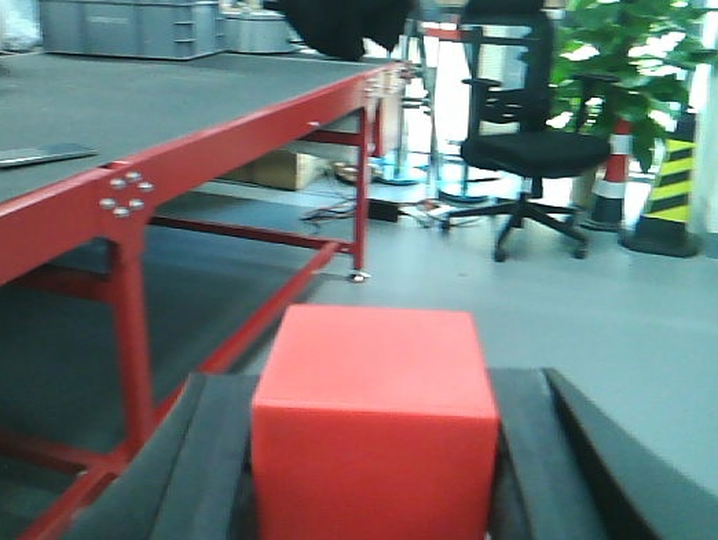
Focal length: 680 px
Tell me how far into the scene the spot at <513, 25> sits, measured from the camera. ~2.94 m
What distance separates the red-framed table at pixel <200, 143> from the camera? ~1.36 m
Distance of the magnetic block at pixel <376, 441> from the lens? ~0.09 m
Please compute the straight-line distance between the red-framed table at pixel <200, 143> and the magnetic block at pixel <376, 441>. ~1.34 m
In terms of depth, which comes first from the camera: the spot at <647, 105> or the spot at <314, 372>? the spot at <314, 372>
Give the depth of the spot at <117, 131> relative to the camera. ~1.35 m
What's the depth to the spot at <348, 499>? ~0.09 m
